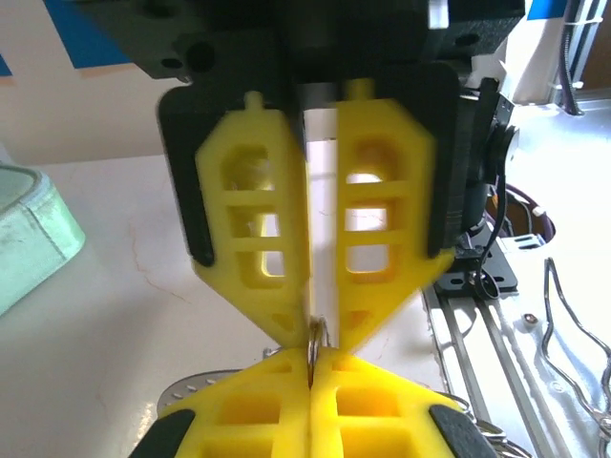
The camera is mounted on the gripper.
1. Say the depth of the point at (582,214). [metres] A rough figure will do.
0.39
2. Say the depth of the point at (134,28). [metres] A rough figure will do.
0.08
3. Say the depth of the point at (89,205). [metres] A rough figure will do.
0.51
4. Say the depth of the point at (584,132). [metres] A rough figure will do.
0.52
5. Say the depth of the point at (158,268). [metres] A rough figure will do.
0.40
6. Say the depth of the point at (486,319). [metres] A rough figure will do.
0.31
